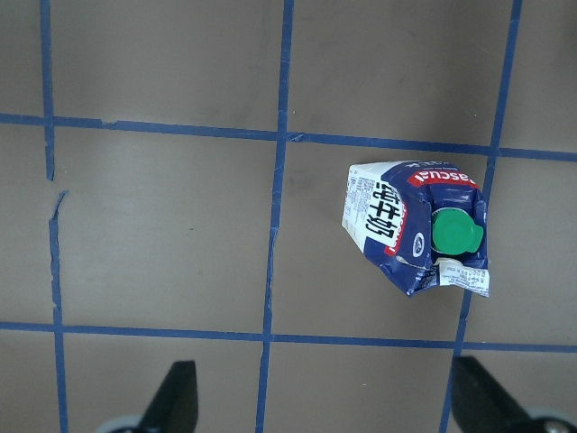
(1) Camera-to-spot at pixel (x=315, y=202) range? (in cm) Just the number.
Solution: 46.9
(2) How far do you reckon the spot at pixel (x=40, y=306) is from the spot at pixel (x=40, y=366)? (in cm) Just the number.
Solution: 7.9
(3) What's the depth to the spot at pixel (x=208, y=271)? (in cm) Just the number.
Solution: 48.1
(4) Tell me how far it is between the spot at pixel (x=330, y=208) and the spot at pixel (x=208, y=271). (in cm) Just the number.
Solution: 15.7
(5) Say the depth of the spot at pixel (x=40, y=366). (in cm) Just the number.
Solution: 49.9
